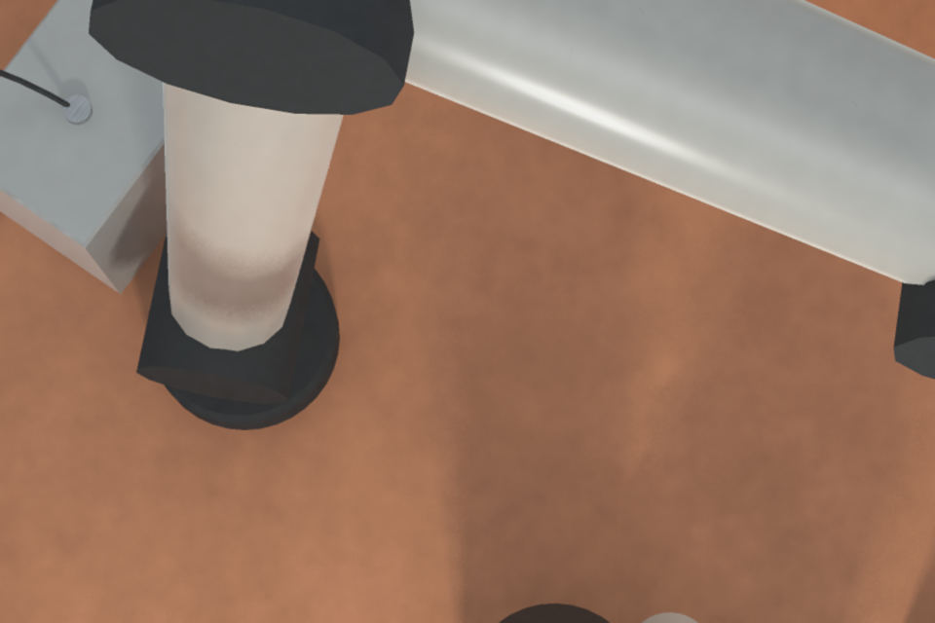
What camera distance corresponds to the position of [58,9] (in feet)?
3.754

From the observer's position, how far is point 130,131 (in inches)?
44.44

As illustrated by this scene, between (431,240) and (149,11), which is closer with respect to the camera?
(149,11)

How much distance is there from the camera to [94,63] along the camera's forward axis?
1.137m

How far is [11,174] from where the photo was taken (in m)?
1.124

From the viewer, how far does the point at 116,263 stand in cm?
118.5

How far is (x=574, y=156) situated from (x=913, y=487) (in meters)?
0.291

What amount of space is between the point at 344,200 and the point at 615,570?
0.284 metres

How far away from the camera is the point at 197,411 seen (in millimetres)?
1185

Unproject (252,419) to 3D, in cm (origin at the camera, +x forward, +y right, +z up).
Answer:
(118.4, -12.7, -6.4)

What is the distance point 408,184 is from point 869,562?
0.365 meters

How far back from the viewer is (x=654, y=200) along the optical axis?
124.6cm

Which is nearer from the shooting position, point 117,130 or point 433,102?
point 117,130

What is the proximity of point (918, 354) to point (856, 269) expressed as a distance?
0.611 metres

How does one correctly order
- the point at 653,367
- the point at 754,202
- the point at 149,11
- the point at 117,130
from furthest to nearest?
1. the point at 653,367
2. the point at 117,130
3. the point at 754,202
4. the point at 149,11

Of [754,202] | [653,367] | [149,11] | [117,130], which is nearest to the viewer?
[149,11]

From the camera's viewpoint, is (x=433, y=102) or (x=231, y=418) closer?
(x=231, y=418)

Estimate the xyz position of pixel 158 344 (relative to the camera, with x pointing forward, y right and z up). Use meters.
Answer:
(1.093, -0.169, -0.018)

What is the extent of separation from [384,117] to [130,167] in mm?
195

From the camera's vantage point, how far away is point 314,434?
3.985 feet

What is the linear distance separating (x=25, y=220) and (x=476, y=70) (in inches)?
27.23

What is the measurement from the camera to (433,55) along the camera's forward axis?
54.8 centimetres

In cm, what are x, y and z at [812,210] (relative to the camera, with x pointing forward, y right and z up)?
(58.8, 10.2, 3.0)
